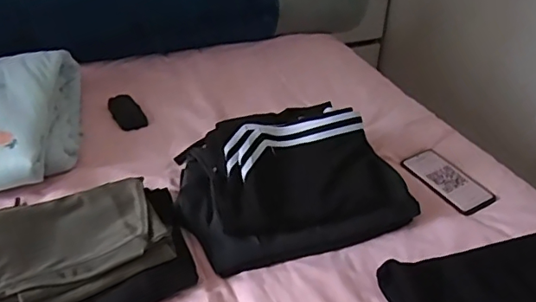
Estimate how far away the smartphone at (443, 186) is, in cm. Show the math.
Edges: (415, 154), (484, 207)
Real span across the line of sight ~ 15.4 cm
Apparent span = sqrt((484 - 415)**2 + (207 - 154)**2) = 87 px
Focal length ~ 520 px
Distance from the camera = focal length * real span / apparent span = 520 * 15.4 / 87 = 92.0 cm
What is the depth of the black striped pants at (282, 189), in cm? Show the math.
Edges: (182, 224), (397, 171)
Real span across the line of sight ~ 34.3 cm
Apparent span = sqrt((397 - 182)**2 + (224 - 171)**2) = 221 px
Distance from the camera = focal length * real span / apparent span = 520 * 34.3 / 221 = 80.7 cm
